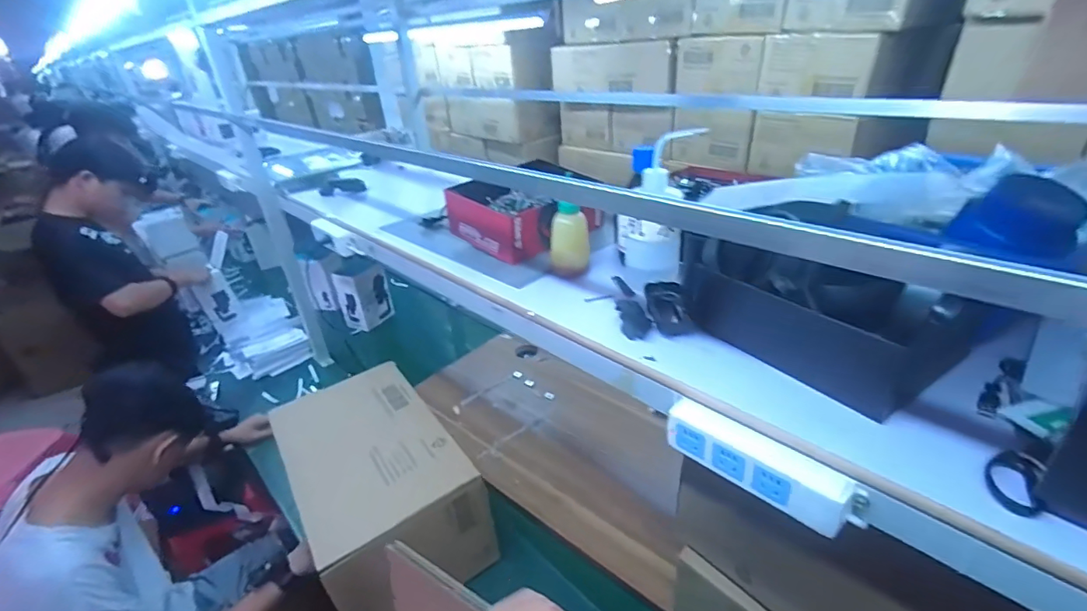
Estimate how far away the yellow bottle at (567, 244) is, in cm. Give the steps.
Endpoints: (571, 203), (568, 278)
Physical size ≈ 11.7 cm
Apparent size = √((571 − 568)² + (278 − 203)²) = 75 px
Focal length ≈ 480 px
Depth = focal length × physical size / apparent size = 480 × 11.7 / 75 = 74.9 cm
